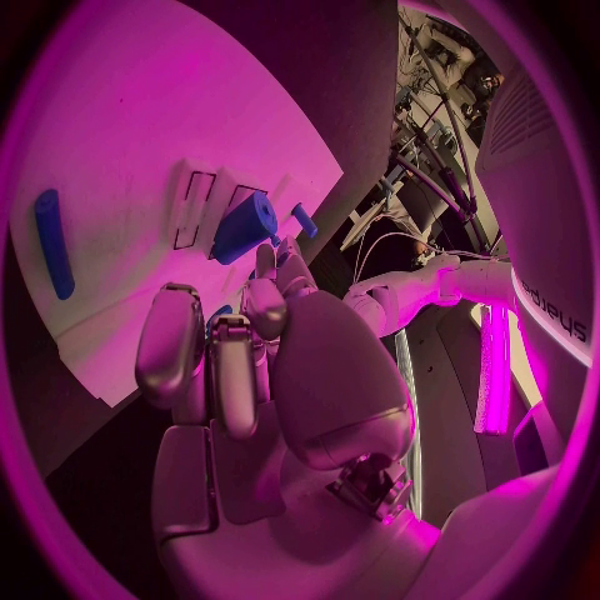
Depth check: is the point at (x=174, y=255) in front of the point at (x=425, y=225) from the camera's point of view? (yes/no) yes
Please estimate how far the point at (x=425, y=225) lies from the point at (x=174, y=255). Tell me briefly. Around 1.543 metres.
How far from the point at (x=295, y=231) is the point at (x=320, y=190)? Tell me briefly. Best guess: 0.081 metres.
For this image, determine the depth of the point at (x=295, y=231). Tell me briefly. 0.316 metres from the camera.
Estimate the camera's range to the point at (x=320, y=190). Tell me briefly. It's about 0.263 metres away.
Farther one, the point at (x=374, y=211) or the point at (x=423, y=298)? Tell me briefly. The more distant is the point at (x=374, y=211).
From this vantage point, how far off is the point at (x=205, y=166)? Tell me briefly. Close to 0.088 metres.
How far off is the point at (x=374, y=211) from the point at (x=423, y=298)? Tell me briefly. Estimated: 1.288 metres.
